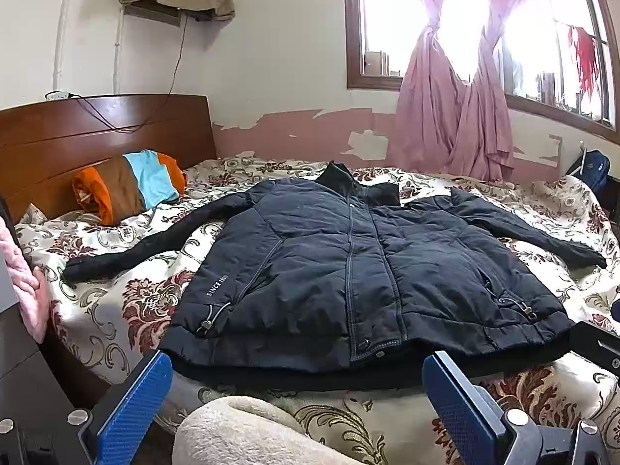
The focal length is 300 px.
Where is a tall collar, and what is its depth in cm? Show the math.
Position in the image: (336, 176)
Edges: (322, 172), (399, 202)
Span in the image = sqrt((399 - 322)^2 + (202 - 172)^2) = 83 px
Real span: about 22.6 cm
Distance from the camera = focal length * real span / span in the image = 300 * 22.6 / 83 = 81.7 cm
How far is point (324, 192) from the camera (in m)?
0.728
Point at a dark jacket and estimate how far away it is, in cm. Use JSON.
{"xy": [320, 278], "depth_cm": 35.6}
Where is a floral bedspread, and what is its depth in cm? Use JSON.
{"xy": [107, 322], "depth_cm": 36.4}
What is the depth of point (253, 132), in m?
1.693
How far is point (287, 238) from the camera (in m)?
0.499
